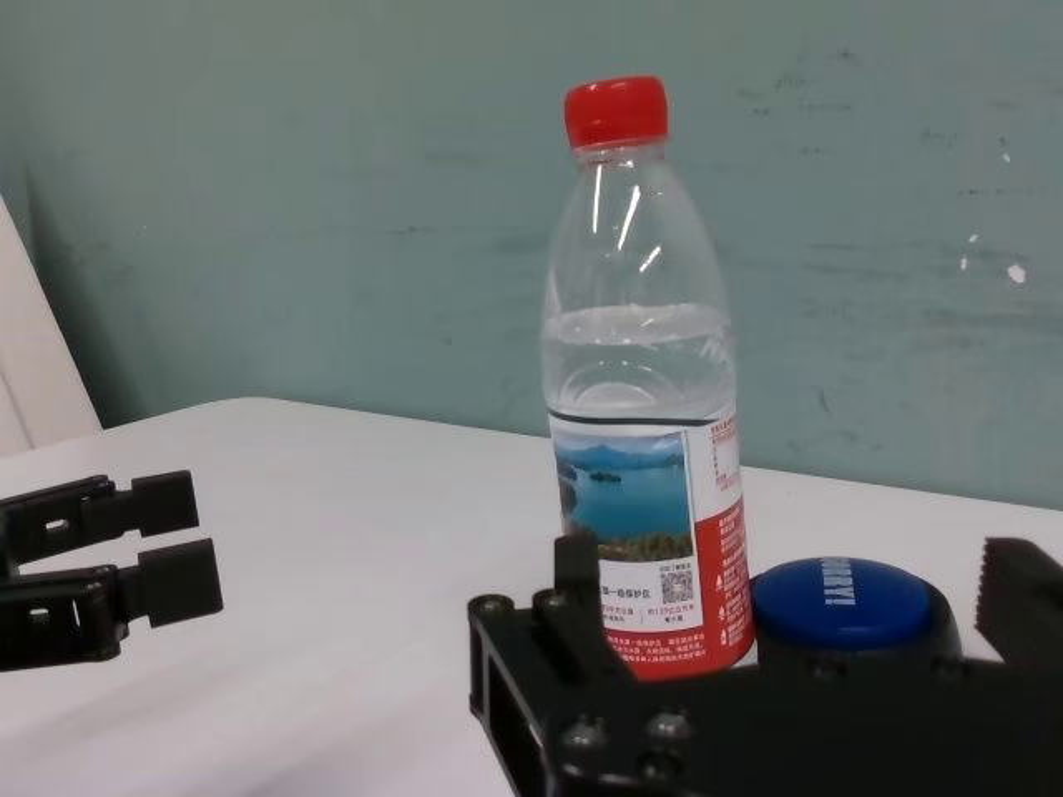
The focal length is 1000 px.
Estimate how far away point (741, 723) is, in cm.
11.1
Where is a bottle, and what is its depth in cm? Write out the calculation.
Location: (636, 341)
Opposite edges: (544, 384), (735, 372)
Size in pixels = sqrt((735 - 544)^2 + (384 - 372)^2) = 191 px
Physical size: about 6.1 cm
Distance = focal length * physical size / size in pixels = 1000 * 6.1 / 191 = 31.9 cm
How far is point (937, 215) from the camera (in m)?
0.533
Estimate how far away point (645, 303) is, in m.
0.304
